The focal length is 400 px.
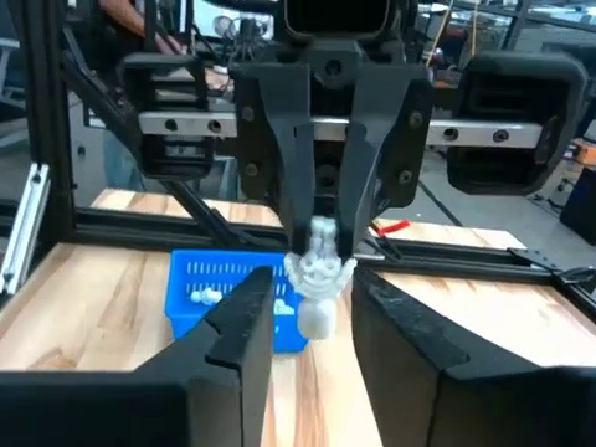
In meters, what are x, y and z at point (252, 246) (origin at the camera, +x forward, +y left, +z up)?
(0.549, 0.062, -0.031)

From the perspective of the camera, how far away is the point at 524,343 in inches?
19.50

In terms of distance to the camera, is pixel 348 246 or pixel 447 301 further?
pixel 447 301

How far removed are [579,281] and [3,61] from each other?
126.37 inches

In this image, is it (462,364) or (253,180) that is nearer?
(462,364)

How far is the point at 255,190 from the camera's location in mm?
173

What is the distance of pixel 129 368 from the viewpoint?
0.360m

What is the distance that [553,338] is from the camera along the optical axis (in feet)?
1.695

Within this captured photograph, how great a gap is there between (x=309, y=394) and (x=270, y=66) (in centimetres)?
30.8

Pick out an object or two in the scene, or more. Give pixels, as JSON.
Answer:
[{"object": "small white trinket", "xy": [318, 284]}]

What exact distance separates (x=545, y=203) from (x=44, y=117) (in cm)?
412.9

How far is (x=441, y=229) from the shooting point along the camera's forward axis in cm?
75.5

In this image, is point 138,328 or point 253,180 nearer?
point 253,180

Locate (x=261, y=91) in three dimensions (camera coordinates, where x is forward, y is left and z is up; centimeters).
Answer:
(14.9, 1.4, 4.9)

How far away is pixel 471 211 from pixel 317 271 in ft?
11.085

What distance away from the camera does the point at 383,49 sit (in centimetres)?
17.6

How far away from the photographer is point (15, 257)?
43.2 centimetres

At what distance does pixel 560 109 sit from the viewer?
0.521 feet
